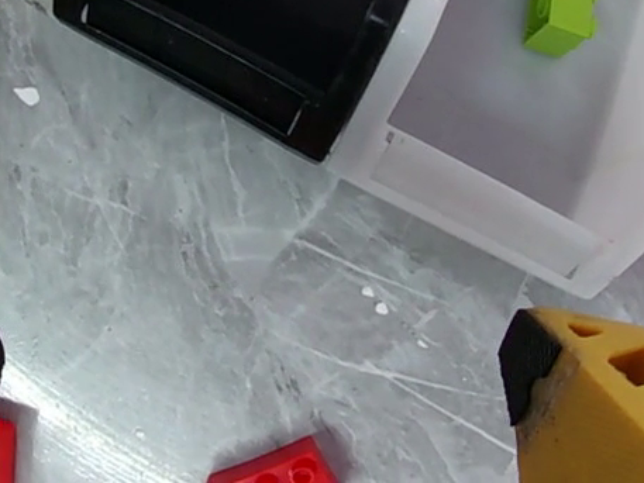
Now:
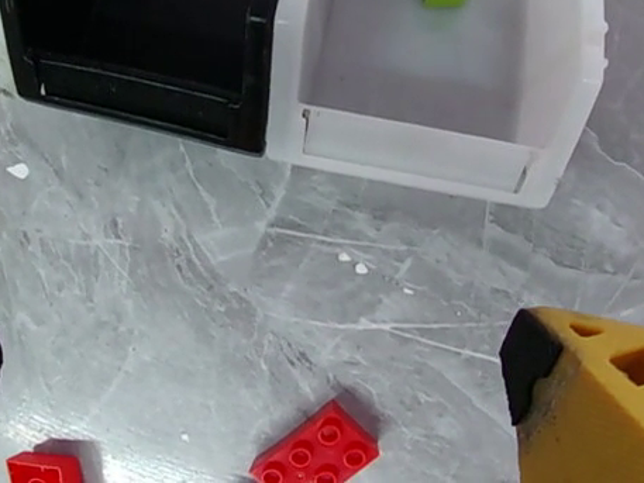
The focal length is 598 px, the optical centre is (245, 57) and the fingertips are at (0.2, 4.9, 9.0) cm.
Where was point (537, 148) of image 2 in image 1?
[606, 241]
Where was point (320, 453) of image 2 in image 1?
out of view
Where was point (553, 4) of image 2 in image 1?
out of view
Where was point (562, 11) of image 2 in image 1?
out of view
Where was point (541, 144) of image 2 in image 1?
[611, 237]
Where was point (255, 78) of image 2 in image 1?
[349, 82]
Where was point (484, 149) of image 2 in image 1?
[556, 227]
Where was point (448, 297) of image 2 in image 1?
[459, 360]
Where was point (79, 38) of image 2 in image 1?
out of view
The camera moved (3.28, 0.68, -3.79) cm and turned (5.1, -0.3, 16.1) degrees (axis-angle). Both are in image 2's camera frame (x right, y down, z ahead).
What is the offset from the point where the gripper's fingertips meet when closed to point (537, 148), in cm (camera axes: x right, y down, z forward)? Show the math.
Same point in image 1: (606, 241)
Lens distortion: too large to triangulate
Depth ≈ 21.8 cm
Right of the camera ≈ 11.9 cm
Down from the camera ≈ 3.7 cm
From the fingertips = (right, down, depth) − fingertips = (11.9, 3.7, 21.8) − (0.2, 4.9, 9.0) = (11.7, -1.2, 12.8) cm
Is that point where the fingertips would close? no
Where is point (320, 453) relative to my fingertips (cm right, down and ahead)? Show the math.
Same point in image 1: out of view, so can't triangulate
Depth ≈ 20.5 cm
Right of the camera ≈ 3.1 cm
Down from the camera ≈ 16.6 cm
From the fingertips = (right, down, depth) − fingertips = (3.1, 16.6, 20.5) − (0.2, 4.9, 9.0) = (2.9, 11.7, 11.5) cm
Is that point where the fingertips would close? no
